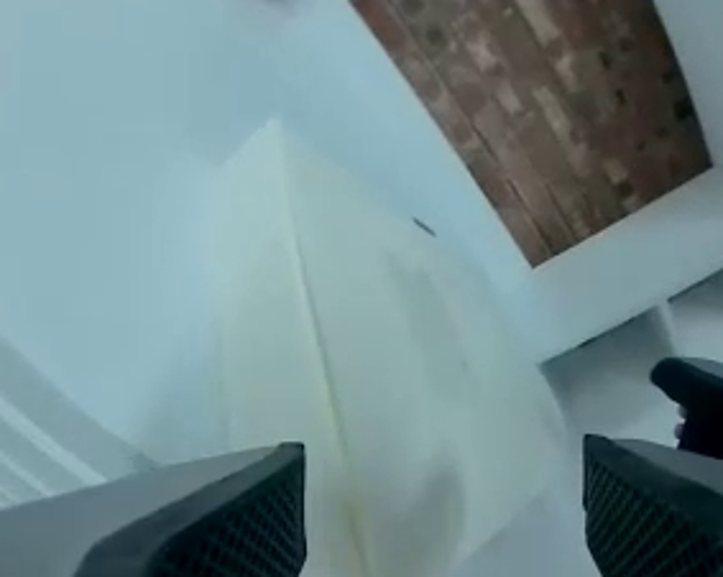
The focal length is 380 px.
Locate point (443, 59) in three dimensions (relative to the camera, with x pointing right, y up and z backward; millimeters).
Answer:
(128, 391, -585)

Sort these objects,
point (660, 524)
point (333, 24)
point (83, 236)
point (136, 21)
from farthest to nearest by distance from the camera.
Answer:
1. point (333, 24)
2. point (136, 21)
3. point (83, 236)
4. point (660, 524)

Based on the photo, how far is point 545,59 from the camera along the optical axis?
1.793 ft

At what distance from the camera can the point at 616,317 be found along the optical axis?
48.5 cm

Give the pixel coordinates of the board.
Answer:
[376,366]

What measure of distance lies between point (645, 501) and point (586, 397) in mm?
790

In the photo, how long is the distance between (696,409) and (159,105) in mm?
392

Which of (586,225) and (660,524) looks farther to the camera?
(586,225)

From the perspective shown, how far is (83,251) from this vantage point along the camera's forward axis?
15.3 centimetres

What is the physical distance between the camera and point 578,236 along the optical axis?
2.370 feet

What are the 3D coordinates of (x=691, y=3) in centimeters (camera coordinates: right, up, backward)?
(42.9, 38.6, -32.1)

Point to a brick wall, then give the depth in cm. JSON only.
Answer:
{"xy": [481, 14], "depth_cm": 52.7}

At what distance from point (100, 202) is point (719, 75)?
0.704m

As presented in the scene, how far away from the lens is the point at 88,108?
0.177 m

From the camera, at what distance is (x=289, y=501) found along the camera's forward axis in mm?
84

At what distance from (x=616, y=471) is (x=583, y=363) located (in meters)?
0.829

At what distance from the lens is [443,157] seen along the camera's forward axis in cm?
60.1

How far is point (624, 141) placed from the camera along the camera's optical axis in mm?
592

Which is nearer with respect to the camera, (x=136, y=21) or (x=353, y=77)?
(x=136, y=21)
